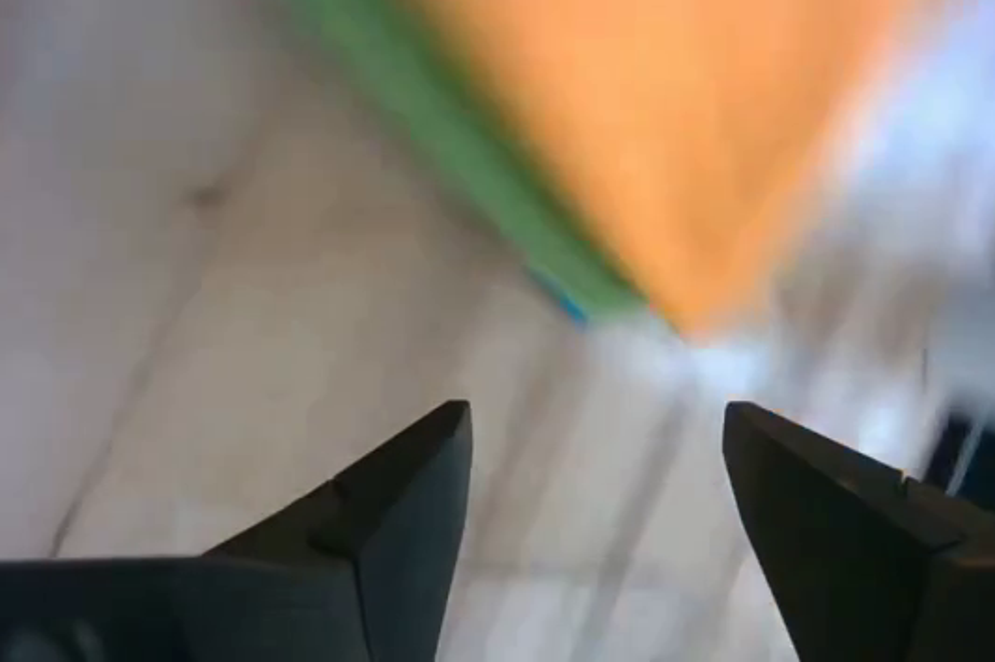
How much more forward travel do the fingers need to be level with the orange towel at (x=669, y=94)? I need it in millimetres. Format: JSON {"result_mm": 73}
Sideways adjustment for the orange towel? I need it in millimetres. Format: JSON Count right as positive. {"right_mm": 18}
